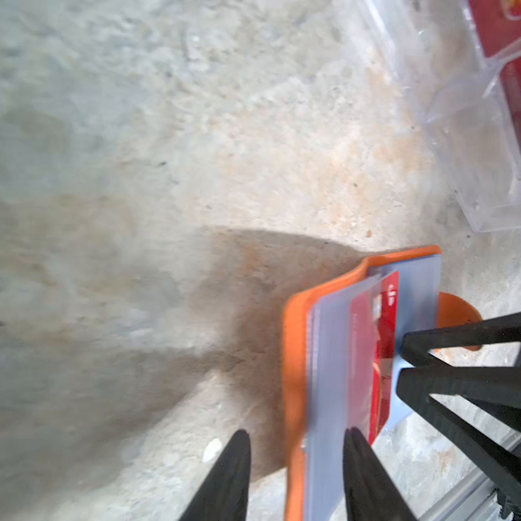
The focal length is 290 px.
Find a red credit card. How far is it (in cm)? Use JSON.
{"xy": [387, 321], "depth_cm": 14.7}
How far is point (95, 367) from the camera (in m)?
0.091
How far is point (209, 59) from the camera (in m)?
0.095
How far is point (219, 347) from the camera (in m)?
0.113
